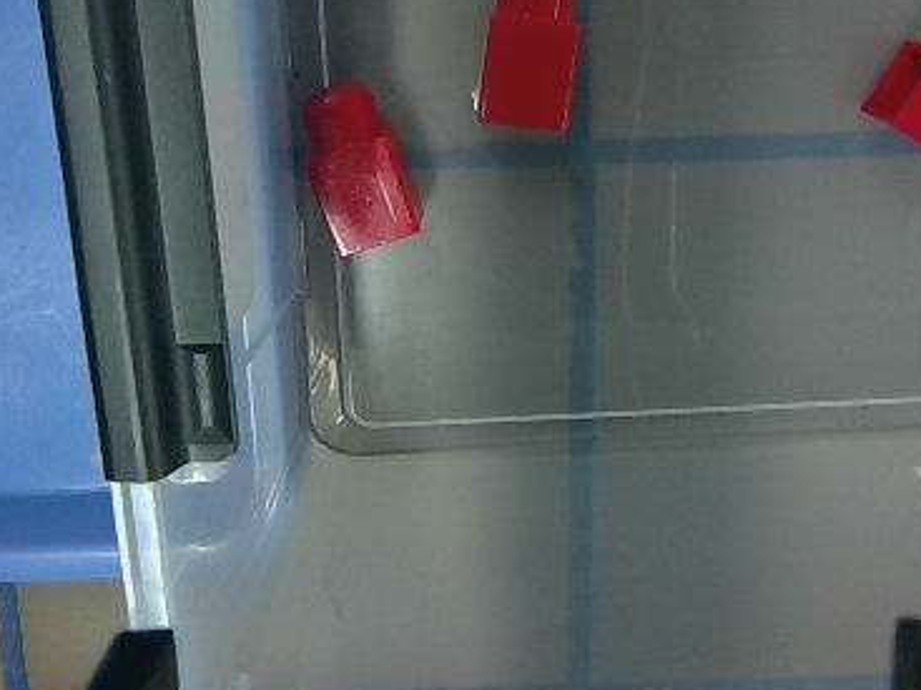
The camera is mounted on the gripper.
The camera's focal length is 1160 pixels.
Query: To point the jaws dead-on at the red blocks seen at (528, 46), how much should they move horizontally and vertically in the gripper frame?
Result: 0.6 inches right; 3.6 inches up.
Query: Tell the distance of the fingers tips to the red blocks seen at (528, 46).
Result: 10.1 inches.
